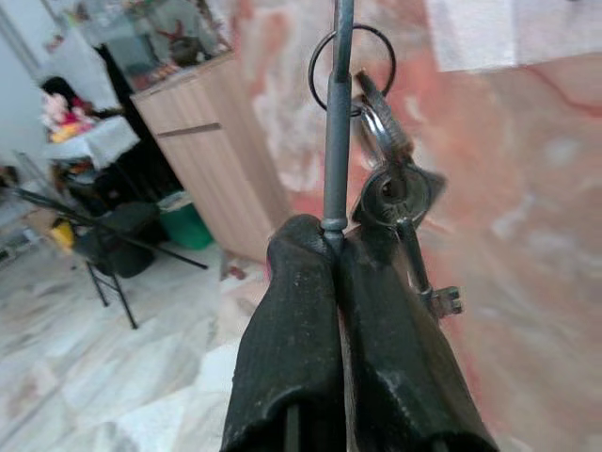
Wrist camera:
The spot at pixel <284, 106> appears at a camera distance of 0.257 m.
The segment joining the spot at pixel <543, 368> and the spot at pixel <338, 250> has a length of 0.211 m.
Weighing the spot at pixel <419, 190> against the spot at pixel <543, 368> for camera distance, the nearer is the spot at pixel <419, 190>.
Comparing the spot at pixel <405, 177> with the spot at pixel <579, 213>, the nearer to the camera is the spot at pixel <405, 177>.
Along the camera's viewing axis, the spot at pixel <544, 343> is 0.216 m out.
The 3D distance between the spot at pixel <419, 190> and the spot at pixel <544, 343> comes to 0.175 m.
